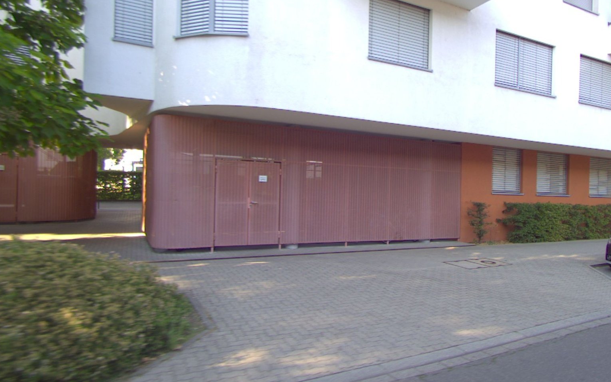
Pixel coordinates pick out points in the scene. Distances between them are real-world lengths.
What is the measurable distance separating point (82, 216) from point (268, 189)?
8437 mm

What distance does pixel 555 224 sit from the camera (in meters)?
13.0

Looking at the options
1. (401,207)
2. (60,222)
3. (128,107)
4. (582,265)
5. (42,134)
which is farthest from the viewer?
(60,222)

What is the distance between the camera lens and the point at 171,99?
27.6 feet

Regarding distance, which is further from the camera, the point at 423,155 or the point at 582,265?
the point at 423,155

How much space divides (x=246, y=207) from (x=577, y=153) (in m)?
13.3

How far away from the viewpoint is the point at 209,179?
929cm

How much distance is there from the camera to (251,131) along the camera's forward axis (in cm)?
967

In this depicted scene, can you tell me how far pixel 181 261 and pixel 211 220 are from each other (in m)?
1.42

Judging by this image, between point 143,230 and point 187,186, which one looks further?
point 143,230

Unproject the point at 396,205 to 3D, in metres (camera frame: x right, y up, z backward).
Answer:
(2.69, -0.42, -11.37)

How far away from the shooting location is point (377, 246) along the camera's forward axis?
10.5 m

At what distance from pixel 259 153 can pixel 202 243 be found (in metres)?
2.46

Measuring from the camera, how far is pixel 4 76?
20.8 ft

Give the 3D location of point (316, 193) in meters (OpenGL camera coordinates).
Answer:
(0.31, -0.06, -10.37)

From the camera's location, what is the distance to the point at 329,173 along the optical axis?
10.5 meters

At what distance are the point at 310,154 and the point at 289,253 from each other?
2529 millimetres

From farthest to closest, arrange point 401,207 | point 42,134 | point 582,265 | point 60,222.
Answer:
point 60,222 → point 401,207 → point 582,265 → point 42,134

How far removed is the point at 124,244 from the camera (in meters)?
9.87

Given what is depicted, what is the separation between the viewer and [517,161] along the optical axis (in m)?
13.5

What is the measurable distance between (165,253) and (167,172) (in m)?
1.74

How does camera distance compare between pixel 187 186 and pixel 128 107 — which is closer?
pixel 187 186

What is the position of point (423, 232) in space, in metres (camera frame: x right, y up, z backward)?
(3.66, -1.21, -11.82)
